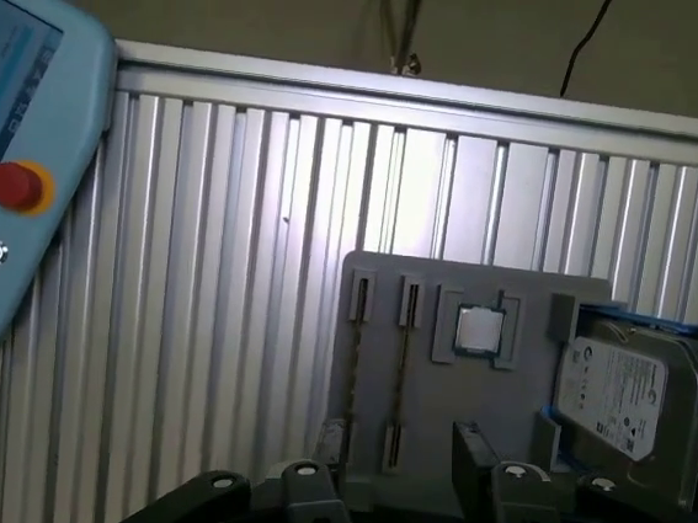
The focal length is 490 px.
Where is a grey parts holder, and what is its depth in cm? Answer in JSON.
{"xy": [499, 390], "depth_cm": 37.3}
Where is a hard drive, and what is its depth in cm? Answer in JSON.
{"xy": [651, 393], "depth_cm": 26.1}
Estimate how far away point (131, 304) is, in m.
0.368
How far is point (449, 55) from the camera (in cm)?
109.3
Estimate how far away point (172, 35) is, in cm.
106.8
